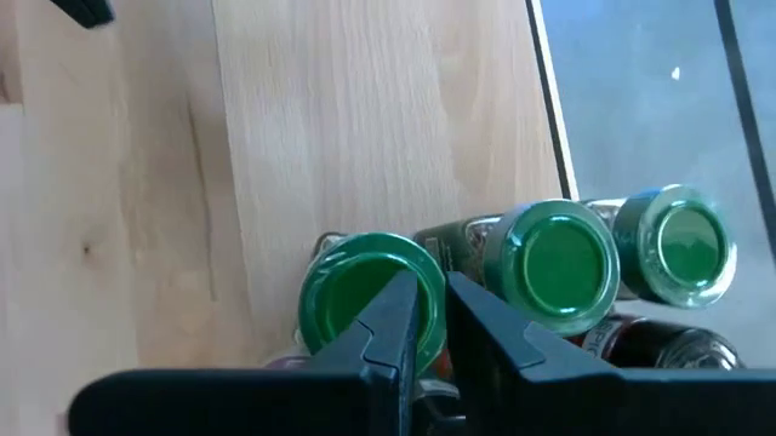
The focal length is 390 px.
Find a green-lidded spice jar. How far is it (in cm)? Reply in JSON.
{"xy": [672, 235], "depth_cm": 13.6}
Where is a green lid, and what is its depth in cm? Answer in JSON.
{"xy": [551, 262], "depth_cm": 12.4}
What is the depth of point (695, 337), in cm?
13.8
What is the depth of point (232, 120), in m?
0.210
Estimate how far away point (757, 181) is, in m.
1.409
